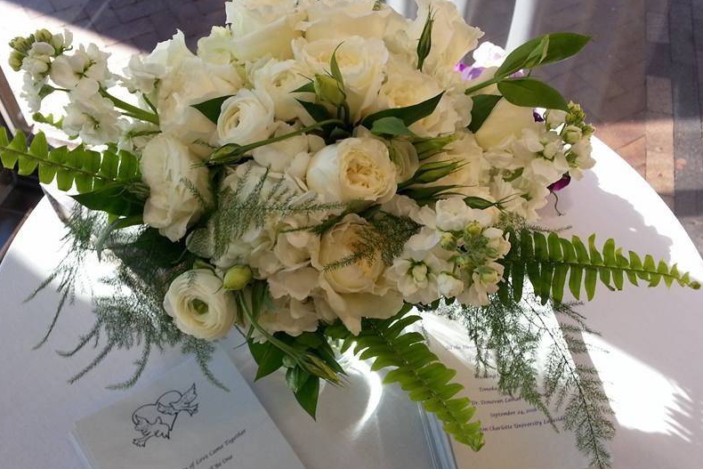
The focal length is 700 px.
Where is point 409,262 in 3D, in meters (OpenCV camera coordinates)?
(0.05, 0.02, 0.62)

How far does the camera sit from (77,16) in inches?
78.8

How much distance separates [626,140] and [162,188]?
167cm

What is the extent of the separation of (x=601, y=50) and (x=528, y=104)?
1485mm

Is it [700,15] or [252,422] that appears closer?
[252,422]

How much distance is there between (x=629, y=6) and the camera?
189cm

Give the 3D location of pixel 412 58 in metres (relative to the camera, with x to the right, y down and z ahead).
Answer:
(0.06, -0.18, 0.70)

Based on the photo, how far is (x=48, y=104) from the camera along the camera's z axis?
1956mm

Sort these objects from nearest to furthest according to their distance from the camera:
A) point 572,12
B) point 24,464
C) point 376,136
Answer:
point 376,136 < point 24,464 < point 572,12

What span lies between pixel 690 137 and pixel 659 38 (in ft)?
1.02

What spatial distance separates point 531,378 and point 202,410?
0.41 metres

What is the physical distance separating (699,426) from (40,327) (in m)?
0.91

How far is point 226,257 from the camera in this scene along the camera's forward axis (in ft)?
2.18

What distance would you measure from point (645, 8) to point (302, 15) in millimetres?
1570

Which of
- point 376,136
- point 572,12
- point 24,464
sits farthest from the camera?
point 572,12

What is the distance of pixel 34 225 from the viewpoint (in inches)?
43.4

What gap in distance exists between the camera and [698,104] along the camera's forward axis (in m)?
1.92

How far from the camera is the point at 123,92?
1299 mm

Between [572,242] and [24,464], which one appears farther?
[24,464]

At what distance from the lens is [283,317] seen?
27.0 inches

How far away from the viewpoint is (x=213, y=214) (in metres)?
0.67

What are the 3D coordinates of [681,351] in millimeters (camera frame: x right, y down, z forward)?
(476, 169, 1006)

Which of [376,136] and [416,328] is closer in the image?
[376,136]
